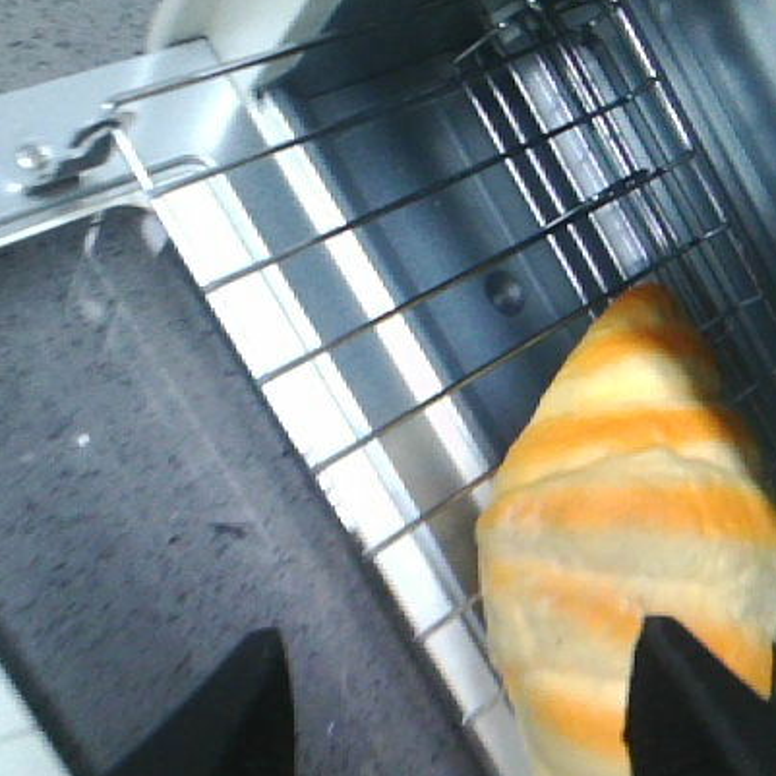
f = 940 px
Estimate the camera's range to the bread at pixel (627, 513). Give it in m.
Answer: approximately 0.201 m
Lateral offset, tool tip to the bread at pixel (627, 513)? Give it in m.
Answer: 0.034 m to the right
